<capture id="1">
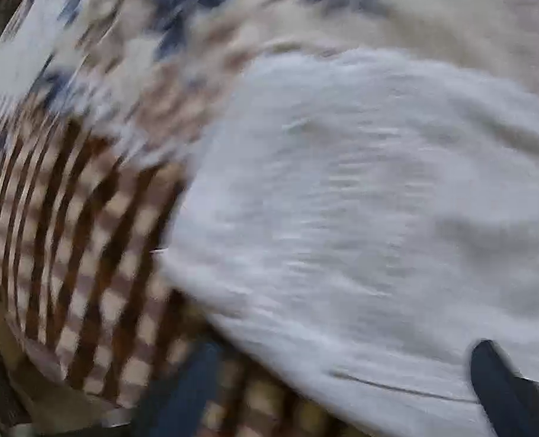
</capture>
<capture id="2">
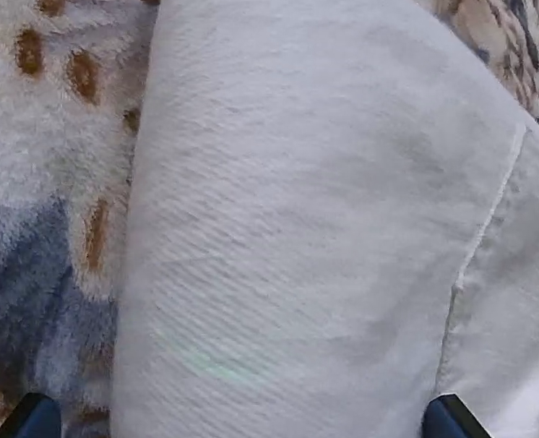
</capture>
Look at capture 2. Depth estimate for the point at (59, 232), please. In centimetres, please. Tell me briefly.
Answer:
Around 9.0 cm.
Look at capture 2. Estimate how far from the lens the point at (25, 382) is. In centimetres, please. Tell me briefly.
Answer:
Roughly 8.3 cm from the viewpoint.
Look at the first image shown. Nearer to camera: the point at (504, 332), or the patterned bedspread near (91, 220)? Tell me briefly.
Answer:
The point at (504, 332) is the nearer one.
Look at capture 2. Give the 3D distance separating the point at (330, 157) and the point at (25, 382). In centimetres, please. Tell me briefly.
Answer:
Somewhere around 8.0 cm.
